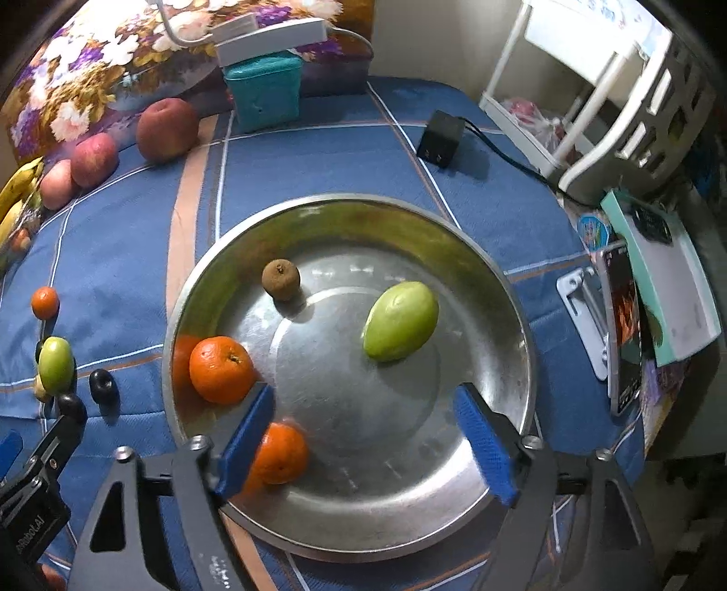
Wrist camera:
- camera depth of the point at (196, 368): 13.3 cm.
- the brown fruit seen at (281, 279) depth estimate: 17.2 cm.
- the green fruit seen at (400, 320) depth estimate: 15.6 cm.
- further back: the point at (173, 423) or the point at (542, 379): The point at (542, 379).
